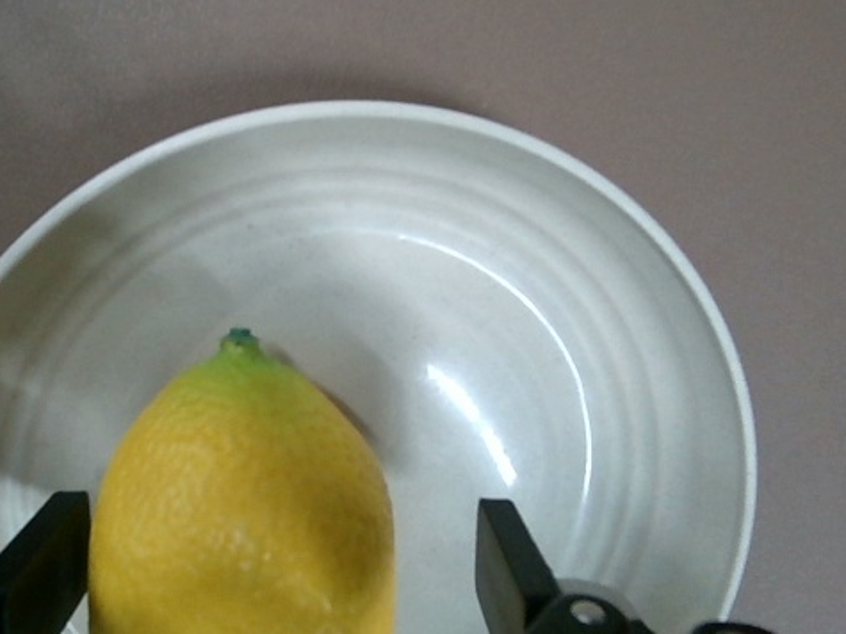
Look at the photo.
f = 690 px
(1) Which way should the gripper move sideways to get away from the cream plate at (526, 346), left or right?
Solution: left
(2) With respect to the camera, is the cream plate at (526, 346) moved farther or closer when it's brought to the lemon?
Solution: closer
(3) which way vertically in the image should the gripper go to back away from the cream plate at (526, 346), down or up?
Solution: down
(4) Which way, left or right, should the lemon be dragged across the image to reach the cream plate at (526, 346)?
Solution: right
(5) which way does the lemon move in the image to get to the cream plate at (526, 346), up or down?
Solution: up
